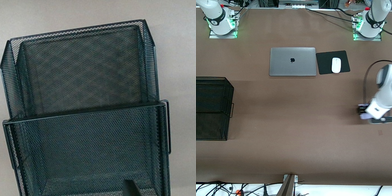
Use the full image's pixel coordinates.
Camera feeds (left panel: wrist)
- I need to line up with the basket at (84, 71). How far sideways? Give it in cm.
- right 3.4cm
- if the hand moves 24cm straight ahead, does it still fall short of the basket at (84, 71)
- yep
